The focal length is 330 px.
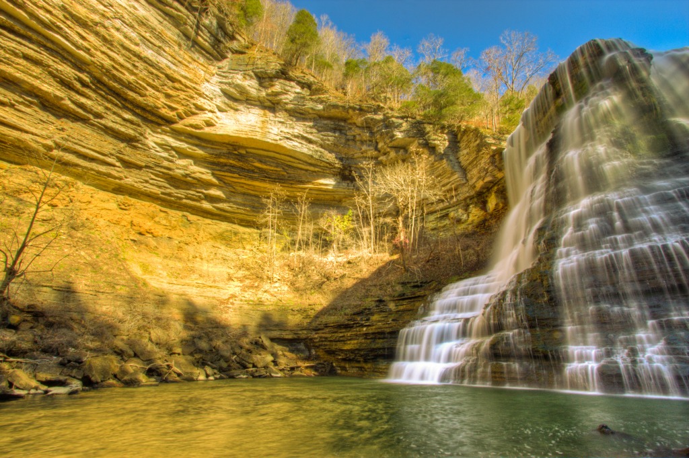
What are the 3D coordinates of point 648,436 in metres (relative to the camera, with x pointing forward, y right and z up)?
(3.57, 3.25, -2.23)

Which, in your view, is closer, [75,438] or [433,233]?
[75,438]

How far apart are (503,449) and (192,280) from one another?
1701 centimetres

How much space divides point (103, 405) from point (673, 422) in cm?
872

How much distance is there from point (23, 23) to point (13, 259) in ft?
32.5

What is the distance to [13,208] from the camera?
45.7 ft

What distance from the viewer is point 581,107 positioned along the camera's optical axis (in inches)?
512

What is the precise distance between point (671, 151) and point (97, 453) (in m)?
14.7

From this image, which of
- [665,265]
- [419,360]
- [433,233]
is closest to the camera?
[665,265]

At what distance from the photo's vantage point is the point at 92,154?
1658 cm

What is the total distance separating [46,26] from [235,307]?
14202mm

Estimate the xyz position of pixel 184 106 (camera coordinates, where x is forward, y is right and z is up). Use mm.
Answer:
(18672, -8984, 6855)

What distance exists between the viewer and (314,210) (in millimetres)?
25375

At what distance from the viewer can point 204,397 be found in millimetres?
7191

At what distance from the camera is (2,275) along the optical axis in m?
12.0

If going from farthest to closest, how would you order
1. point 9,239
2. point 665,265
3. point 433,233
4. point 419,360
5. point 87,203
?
point 433,233, point 87,203, point 9,239, point 419,360, point 665,265

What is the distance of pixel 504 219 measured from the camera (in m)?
17.8

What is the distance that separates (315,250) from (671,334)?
20.6 metres

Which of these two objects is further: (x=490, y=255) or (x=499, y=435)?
(x=490, y=255)

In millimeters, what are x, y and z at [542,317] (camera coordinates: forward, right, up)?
(7883, 4683, -2083)

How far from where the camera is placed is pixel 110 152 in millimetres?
17172

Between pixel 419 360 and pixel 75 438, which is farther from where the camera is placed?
pixel 419 360

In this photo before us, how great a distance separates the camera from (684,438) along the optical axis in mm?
3486
